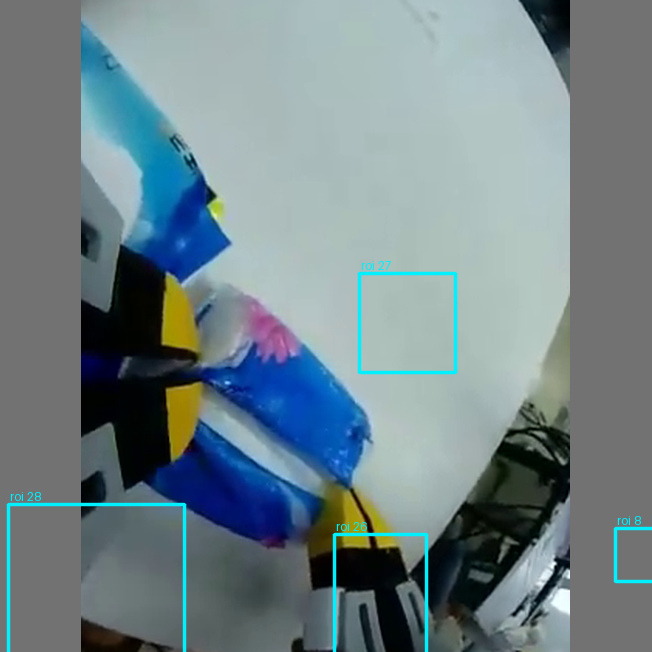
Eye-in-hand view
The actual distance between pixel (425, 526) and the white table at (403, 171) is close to 34.6 cm.
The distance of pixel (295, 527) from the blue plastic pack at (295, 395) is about 6.7 cm.
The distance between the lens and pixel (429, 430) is 27.0 cm.
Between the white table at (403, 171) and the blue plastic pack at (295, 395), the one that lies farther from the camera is the white table.
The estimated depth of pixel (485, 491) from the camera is 200.1 cm.
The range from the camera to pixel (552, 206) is 39.1 cm.
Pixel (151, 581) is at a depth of 14.4 cm.
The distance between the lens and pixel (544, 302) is 39.1 cm.
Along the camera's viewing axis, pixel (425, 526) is 29.6 cm out.
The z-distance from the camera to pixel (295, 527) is 13.5 cm.
